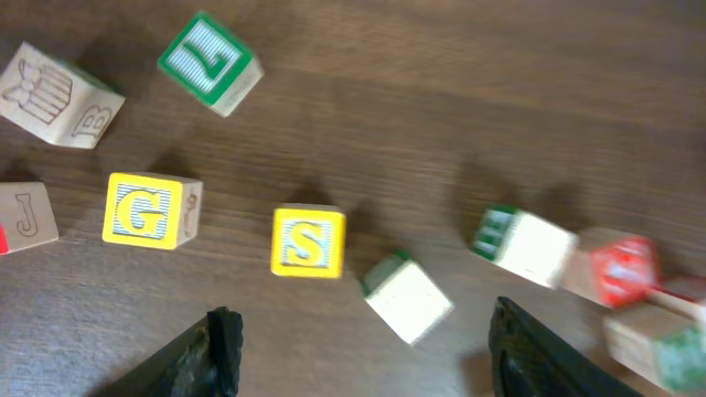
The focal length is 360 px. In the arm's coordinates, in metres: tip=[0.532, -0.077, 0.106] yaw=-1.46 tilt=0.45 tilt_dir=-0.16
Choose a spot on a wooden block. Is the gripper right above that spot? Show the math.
Wooden block: pixel (152, 203)
Spot straight below the gripper: (330, 263)
Gap right in the picture ≈ -0.082 m
Gap up in the picture ≈ 0.029 m
Picture right, in the arm's axes = (cos(yaw), sin(yaw)) = (cos(-1.46), sin(-1.46)) = (0.111, -0.994)
Picture up, in the arm's axes = (-sin(yaw), cos(yaw)) = (0.994, 0.111)
Move = gap right × picture right + gap up × picture up = -0.082 × (0.111, -0.994) + 0.029 × (0.994, 0.111) = (0.020, 0.085) m
Target = tip + move = (0.532, -0.077) + (0.020, 0.085) = (0.552, 0.008) m
Length of the move = √(0.020² + 0.085²) = 0.087 m
Lined up (within 0.02 m)? 0.087 ≥ 0.02, so no
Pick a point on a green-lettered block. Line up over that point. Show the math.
Green-lettered block: pixel (521, 242)
Spot straight below the gripper: (330, 263)
Gap right in the picture ≈ 0.102 m
Gap up in the picture ≈ 0.010 m
Picture right, in the arm's axes = (cos(yaw), sin(yaw)) = (cos(-1.46), sin(-1.46)) = (0.111, -0.994)
Picture up, in the arm's axes = (-sin(yaw), cos(yaw)) = (0.994, 0.111)
Move = gap right × picture right + gap up × picture up = 0.102 × (0.111, -0.994) + 0.010 × (0.994, 0.111) = (0.021, -0.100) m
Target = tip + move = (0.532, -0.077) + (0.021, -0.100) = (0.553, -0.177) m
Length of the move = √(0.021² + (-0.100)²) = 0.102 m
Lined up already (within 0.02 m)? 0.102 ≥ 0.02, so no
